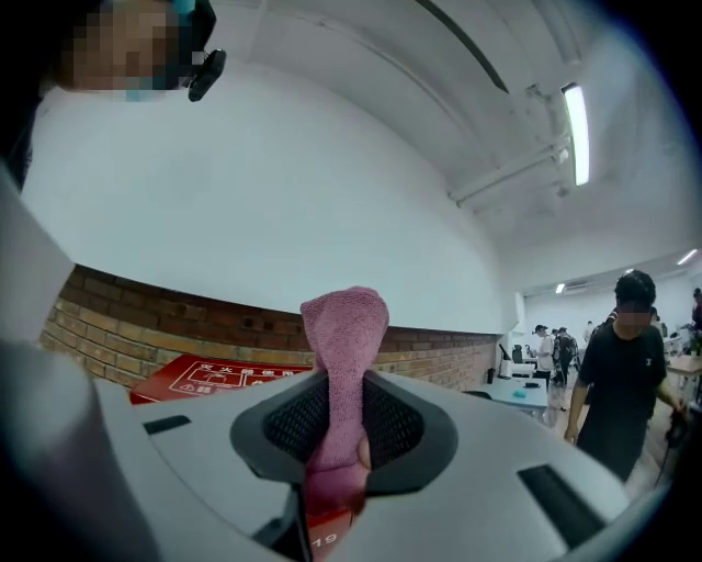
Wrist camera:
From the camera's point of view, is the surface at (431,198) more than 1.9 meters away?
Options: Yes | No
No
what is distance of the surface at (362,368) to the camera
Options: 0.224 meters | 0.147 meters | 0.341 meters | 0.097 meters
0.097 meters
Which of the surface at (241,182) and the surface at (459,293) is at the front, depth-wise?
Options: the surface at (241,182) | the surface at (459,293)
the surface at (241,182)
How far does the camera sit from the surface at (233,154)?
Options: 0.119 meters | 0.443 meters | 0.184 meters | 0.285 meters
0.443 meters
